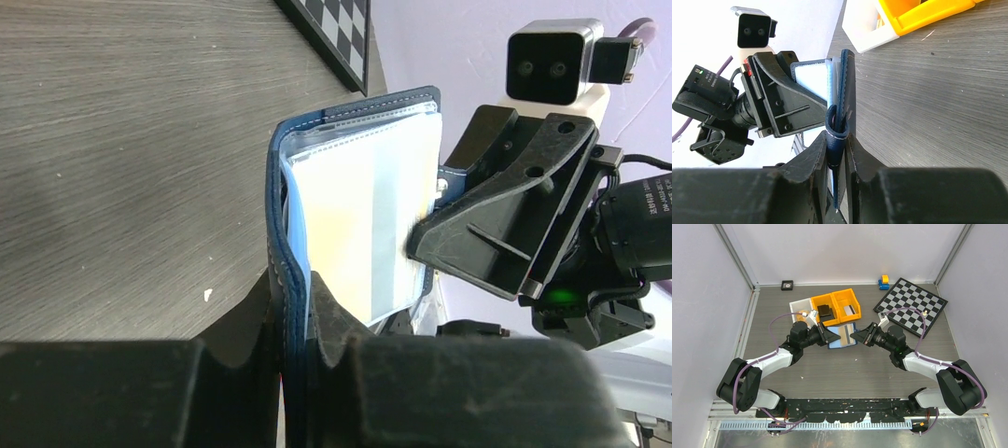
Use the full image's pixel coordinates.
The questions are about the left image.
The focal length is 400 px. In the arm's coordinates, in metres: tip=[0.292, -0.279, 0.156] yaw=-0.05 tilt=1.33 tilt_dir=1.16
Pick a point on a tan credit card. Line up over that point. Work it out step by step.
Tan credit card: pixel (340, 238)
Going straight down, the gripper lands at: (86, 294)
Offset right in the image ~ 0.010 m
Offset up in the image ~ 0.014 m
Image right, in the arm's axes = (cos(yaw), sin(yaw)) = (cos(-0.05), sin(-0.05)) = (0.999, -0.050)
Image up, in the arm's axes = (-sin(yaw), cos(yaw)) = (0.050, 0.999)
Move = offset right * image right + offset up * image up = 0.010 * (0.999, -0.050) + 0.014 * (0.050, 0.999) = (0.011, 0.013) m
Target = tip + move = (0.292, -0.279) + (0.011, 0.013) = (0.303, -0.266) m
Distance to move = sqrt(0.011**2 + 0.013**2) = 0.017 m
Already lined up (within 0.02 m)? 0.017 < 0.02, so yes
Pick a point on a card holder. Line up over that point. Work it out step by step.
Card holder: pixel (363, 215)
Going straight down, the gripper lands at: (86, 294)
Offset right in the image ~ 0.014 m
Offset up in the image ~ 0.023 m
Image right, in the arm's axes = (cos(yaw), sin(yaw)) = (cos(-0.05), sin(-0.05)) = (0.999, -0.050)
Image up, in the arm's axes = (-sin(yaw), cos(yaw)) = (0.050, 0.999)
Move = offset right * image right + offset up * image up = 0.014 * (0.999, -0.050) + 0.023 * (0.050, 0.999) = (0.015, 0.022) m
Target = tip + move = (0.292, -0.279) + (0.015, 0.022) = (0.307, -0.257) m
Distance to move = sqrt(0.015**2 + 0.022**2) = 0.027 m
Already lined up (within 0.02 m)? 0.027 >= 0.02, so no
